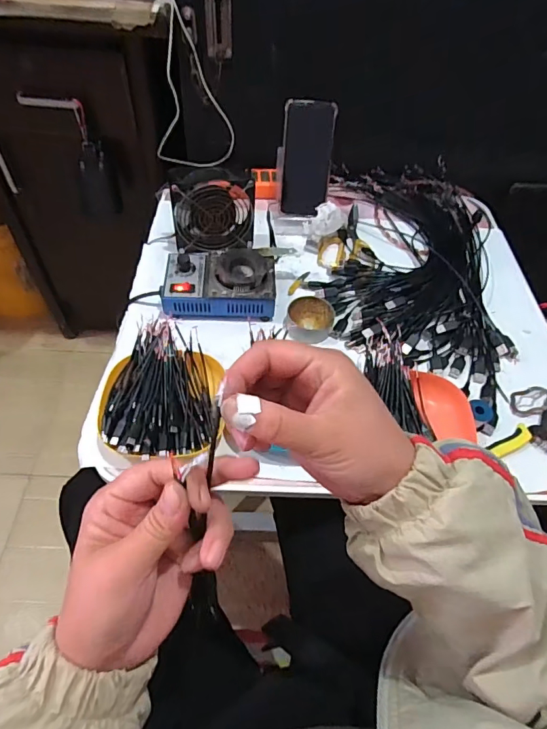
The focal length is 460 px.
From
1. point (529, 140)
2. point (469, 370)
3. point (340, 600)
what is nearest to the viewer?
point (340, 600)

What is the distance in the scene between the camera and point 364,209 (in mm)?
797

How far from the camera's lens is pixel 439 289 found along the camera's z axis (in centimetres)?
67.0

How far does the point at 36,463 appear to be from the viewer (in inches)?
39.11

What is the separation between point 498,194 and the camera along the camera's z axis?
83.0cm

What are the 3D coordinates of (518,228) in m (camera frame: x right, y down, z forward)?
(0.467, -0.259, 0.868)

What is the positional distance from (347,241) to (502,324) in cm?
26.4

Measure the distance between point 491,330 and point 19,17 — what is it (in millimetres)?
758

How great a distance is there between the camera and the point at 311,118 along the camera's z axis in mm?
688

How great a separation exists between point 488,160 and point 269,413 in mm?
772

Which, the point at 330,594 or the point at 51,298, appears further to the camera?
the point at 51,298

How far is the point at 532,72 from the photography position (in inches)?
27.23

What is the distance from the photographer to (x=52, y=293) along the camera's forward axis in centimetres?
110.7

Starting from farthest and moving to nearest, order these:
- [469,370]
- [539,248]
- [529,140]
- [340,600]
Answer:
1. [539,248]
2. [529,140]
3. [469,370]
4. [340,600]

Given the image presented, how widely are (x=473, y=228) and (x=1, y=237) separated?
3.322 ft

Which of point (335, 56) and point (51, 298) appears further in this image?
point (51, 298)

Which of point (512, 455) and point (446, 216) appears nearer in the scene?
point (512, 455)

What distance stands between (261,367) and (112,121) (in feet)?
2.273

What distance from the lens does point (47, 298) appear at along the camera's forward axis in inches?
44.36

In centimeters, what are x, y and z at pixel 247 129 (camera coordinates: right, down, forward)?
(-4.3, -37.8, 73.1)

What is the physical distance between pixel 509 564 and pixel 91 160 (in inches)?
32.75

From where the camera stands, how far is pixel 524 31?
661 millimetres

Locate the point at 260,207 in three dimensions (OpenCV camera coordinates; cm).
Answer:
(-2.2, -26.7, 77.4)
